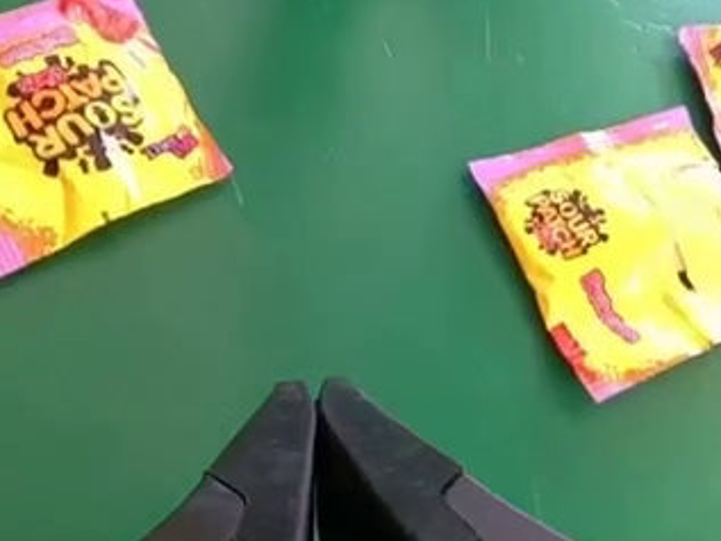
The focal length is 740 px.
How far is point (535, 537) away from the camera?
64 mm

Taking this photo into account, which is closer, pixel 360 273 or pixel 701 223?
pixel 360 273

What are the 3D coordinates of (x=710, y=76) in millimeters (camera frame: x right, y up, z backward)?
(120, 67, -277)

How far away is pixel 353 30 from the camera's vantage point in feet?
0.821

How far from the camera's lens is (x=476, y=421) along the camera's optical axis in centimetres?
20.7

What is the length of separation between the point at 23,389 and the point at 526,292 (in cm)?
14.5

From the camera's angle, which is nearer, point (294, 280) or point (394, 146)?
point (294, 280)

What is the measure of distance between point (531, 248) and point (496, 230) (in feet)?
0.040

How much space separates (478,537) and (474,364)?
0.152 meters

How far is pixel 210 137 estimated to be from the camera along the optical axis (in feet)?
0.722

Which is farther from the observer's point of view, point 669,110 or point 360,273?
point 669,110

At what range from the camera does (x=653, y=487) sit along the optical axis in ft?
0.701

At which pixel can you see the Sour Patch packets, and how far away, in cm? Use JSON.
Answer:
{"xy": [51, 117], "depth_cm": 19.8}

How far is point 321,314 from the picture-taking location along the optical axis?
0.208m

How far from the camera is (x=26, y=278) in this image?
0.619 feet

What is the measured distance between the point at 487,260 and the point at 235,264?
0.076 m

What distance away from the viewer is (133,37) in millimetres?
225

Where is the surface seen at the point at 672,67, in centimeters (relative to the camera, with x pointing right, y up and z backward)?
(10.8, 7.1, -27.8)
